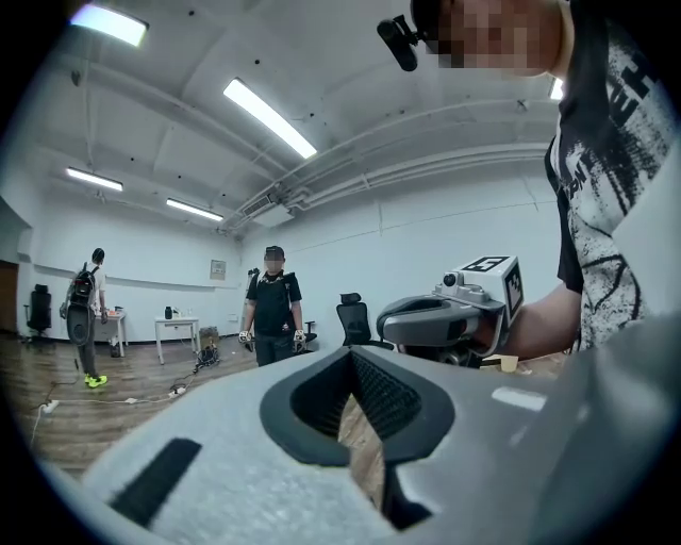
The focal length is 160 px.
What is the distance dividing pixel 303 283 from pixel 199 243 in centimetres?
393.5

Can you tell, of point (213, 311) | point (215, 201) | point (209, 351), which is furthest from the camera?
point (213, 311)

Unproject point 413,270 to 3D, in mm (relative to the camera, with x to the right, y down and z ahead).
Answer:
(1115, -1, 2422)

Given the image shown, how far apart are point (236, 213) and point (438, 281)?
16.043 feet

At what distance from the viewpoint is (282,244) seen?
13.892 ft

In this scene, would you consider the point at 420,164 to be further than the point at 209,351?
No

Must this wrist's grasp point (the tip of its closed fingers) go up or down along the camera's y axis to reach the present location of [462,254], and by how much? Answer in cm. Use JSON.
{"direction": "up", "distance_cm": 29.2}

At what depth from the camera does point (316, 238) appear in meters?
3.59

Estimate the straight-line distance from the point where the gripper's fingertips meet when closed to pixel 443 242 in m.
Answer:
2.66

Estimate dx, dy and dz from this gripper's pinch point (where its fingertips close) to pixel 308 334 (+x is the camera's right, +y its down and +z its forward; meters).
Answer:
(-0.718, 1.236, 2.950)

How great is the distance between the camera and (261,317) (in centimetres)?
145.2

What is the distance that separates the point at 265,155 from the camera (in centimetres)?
239.9

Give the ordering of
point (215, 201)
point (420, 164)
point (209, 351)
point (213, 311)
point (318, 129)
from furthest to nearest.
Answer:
point (213, 311)
point (215, 201)
point (209, 351)
point (318, 129)
point (420, 164)

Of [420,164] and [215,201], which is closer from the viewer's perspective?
[420,164]

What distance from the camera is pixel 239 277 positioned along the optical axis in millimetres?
5335

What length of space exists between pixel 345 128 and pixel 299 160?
3.575ft

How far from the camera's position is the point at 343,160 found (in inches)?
104.23

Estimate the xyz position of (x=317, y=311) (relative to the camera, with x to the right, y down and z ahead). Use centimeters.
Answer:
(-54.4, 86.0, 331.4)

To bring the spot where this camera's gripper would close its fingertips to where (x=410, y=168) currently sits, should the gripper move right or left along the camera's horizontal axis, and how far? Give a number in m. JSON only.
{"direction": "right", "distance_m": 0.988}

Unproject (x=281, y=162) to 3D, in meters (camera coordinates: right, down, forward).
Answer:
(-1.253, -2.208, 2.763)

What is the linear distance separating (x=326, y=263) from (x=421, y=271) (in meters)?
1.89

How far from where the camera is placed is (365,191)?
3090 millimetres

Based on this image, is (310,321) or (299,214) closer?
(310,321)

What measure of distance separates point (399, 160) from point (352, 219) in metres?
1.47

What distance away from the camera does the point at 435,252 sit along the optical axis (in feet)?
7.44

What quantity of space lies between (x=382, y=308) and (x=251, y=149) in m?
3.69

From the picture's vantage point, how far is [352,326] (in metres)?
2.35
